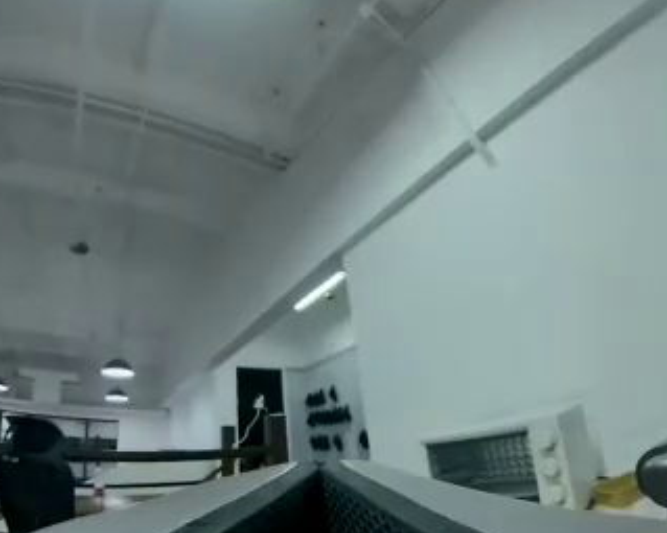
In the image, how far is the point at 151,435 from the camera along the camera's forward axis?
493.6 centimetres

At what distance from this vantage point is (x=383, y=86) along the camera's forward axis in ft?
6.371

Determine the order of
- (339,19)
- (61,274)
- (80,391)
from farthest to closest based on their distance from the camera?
(80,391)
(61,274)
(339,19)

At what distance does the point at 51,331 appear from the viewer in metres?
4.481

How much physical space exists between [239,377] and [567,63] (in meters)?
4.951

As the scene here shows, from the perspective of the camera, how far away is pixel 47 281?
363.7 cm

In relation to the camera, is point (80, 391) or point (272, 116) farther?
point (80, 391)

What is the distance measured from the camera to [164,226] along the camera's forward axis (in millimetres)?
3463

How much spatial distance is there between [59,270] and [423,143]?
4.707 metres

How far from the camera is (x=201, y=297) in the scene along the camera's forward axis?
438.3cm

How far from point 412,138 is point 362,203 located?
0.453 metres

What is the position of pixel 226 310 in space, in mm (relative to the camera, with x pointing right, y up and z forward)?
(-1178, -473, 3363)

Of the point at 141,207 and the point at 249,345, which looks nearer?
the point at 141,207

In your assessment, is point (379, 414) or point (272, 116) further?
point (272, 116)

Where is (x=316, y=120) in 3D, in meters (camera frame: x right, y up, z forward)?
(-0.126, 1.198, 2.516)

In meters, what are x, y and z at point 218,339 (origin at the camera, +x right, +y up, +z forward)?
(-1.317, -0.825, 3.420)

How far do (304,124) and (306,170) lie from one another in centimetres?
40.1

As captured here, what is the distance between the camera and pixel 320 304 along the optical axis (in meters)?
4.739

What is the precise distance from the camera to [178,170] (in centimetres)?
287.3

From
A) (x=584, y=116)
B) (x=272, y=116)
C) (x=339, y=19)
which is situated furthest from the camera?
(x=272, y=116)

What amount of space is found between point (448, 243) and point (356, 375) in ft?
10.337

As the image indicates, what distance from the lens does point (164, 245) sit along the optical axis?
3736mm

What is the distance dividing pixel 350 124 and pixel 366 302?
127.5cm
